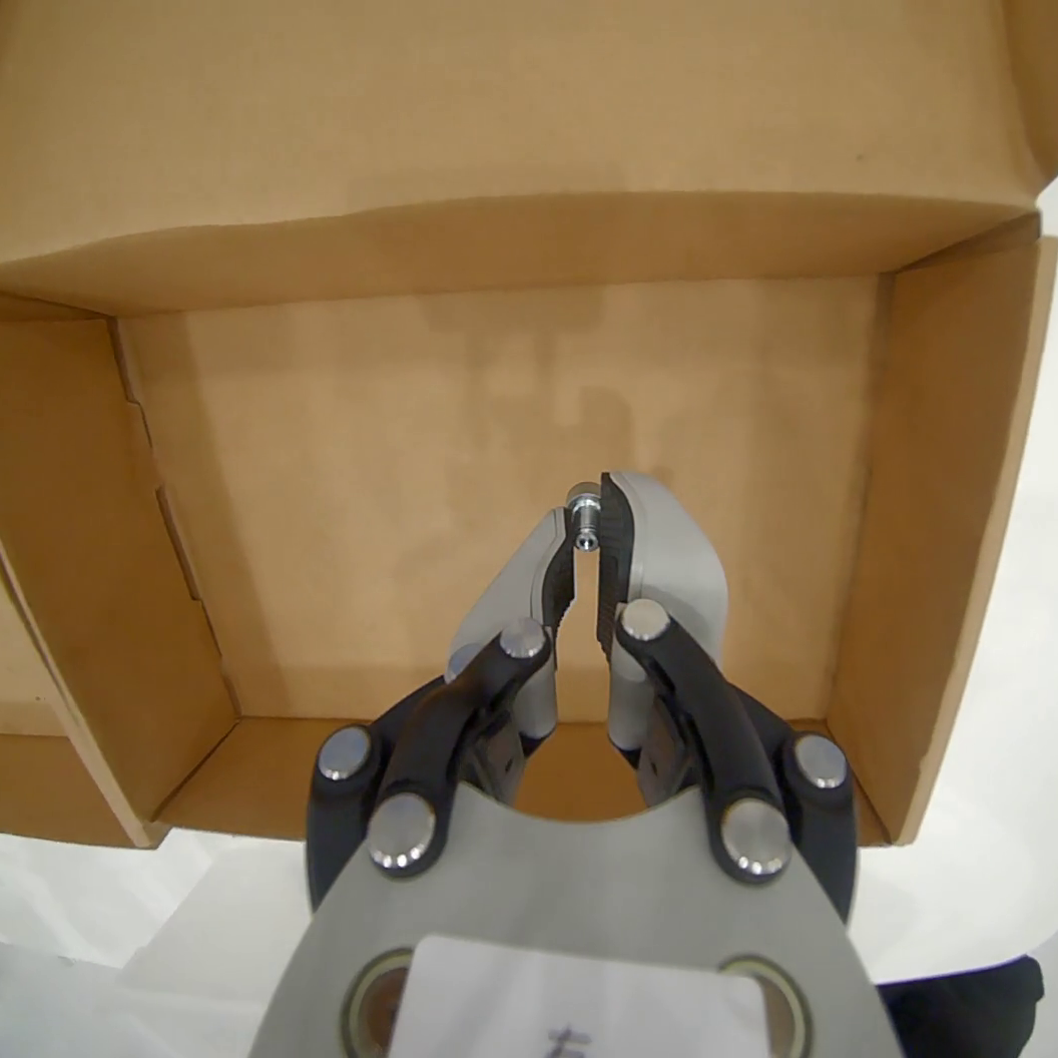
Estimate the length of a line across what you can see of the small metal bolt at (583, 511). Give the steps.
Actual size: about 1.9 cm
Edges: (583, 482), (583, 551)
Size in pixels = 551 - 482 = 69 px
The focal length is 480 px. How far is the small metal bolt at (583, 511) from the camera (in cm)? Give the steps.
Distance from the camera = focal length * actual size / size in pixels = 480 * 1.9 / 69 = 13.2 cm
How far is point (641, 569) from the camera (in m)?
0.102
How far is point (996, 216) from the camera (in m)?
0.116
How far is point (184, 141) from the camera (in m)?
0.111
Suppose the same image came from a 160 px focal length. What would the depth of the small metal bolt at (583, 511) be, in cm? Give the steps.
Distance from the camera = focal length * actual size / size in pixels = 160 * 1.9 / 69 = 4.4 cm
